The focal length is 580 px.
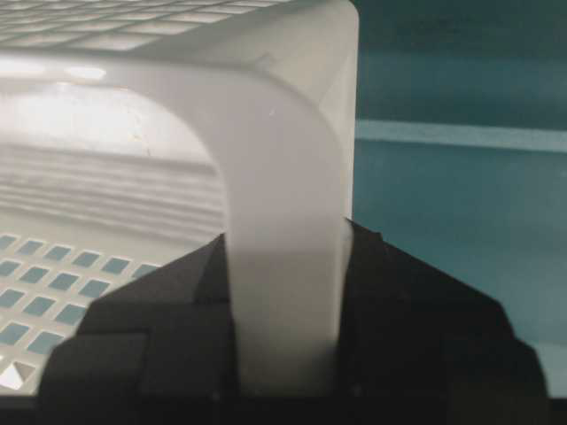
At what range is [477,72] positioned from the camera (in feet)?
0.989

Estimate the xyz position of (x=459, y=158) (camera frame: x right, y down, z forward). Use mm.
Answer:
(103, -36, 331)

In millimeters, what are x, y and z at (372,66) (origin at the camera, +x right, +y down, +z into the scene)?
(51, -85, 316)

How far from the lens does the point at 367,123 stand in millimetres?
335

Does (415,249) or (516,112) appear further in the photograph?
(415,249)

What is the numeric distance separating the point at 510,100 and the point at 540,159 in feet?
0.129

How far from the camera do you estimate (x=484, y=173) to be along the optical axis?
1.089ft

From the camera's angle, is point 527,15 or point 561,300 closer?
point 527,15

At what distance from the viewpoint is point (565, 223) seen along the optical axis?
13.15 inches

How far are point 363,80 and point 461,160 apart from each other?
7.3cm

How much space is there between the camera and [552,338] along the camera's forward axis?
1.245ft

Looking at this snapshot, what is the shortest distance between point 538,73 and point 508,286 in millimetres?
140

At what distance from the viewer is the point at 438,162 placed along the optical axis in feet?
1.101

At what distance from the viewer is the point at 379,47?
1.013ft

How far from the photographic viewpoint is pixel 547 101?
0.983ft

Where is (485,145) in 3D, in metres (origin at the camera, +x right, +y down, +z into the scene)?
(0.115, -0.042, 0.322)

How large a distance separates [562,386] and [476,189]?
166 mm

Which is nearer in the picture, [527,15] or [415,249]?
[527,15]

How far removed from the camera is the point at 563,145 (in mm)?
310

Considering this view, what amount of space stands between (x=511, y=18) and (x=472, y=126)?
0.060 m

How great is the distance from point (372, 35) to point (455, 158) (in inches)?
3.34
